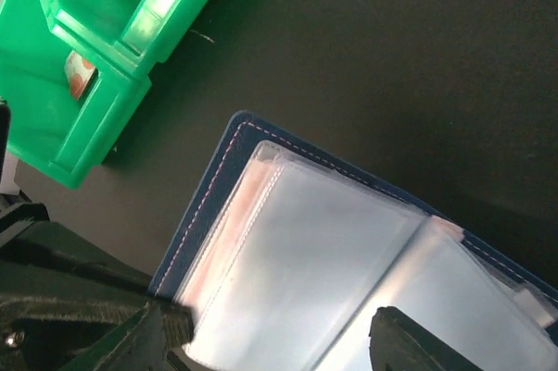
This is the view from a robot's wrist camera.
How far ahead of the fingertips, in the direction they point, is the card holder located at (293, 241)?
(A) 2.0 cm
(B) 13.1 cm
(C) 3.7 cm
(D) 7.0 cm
(C)

